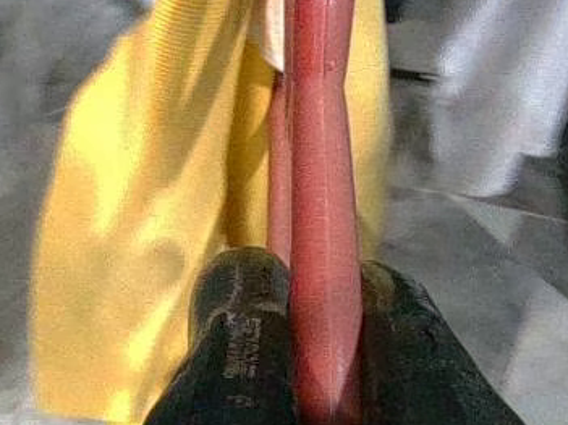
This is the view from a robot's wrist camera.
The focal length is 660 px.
How far is the red-pink rod at pixel 319,188 from where the picture was taken?
3.4in

How far is the spot at 429,333 from where the picture was taken?
2.9in

How far is the spot at 285,391 from where the picture was taken?
2.5in

How far is the spot at 309,151 from where the picture was taken?
3.5in

How far is the spot at 432,349 from where the picture was taken?
2.8in

How far is the spot at 303,193 from where the picture was taken?
3.4in

Work out how far the spot at 285,391 is from the red-pink rod at pixel 319,188.
1.2in

Depth check: is the spot at 342,416 in front of the spot at 483,233 from the camera's point of view? Write 1 for yes and 0 for no.
1

